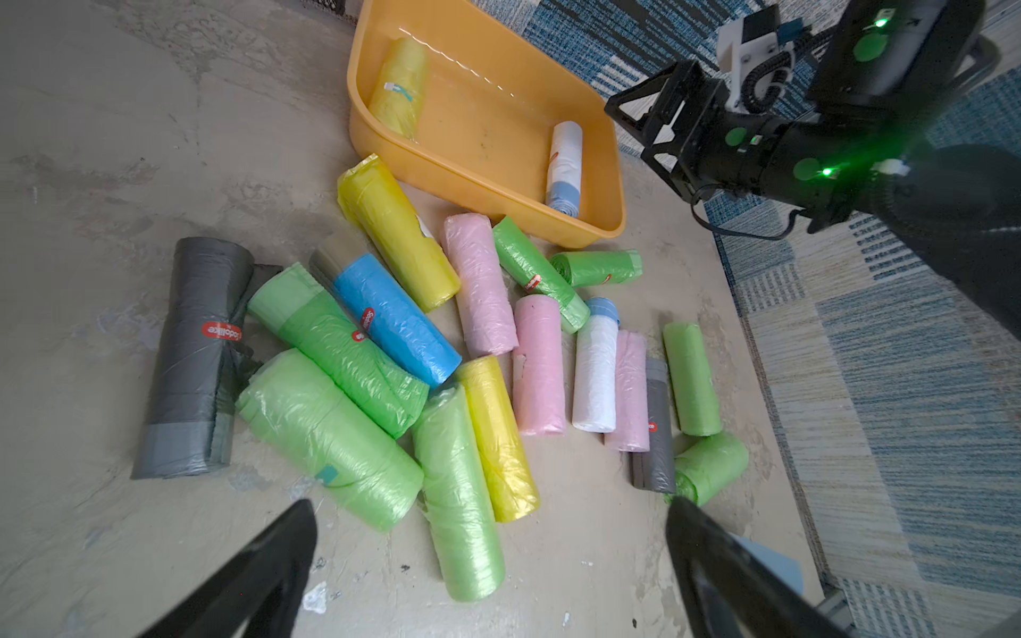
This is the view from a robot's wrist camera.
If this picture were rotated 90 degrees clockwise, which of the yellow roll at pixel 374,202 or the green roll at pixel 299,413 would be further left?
the green roll
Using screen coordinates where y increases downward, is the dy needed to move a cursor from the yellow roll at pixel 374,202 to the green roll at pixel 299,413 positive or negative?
positive
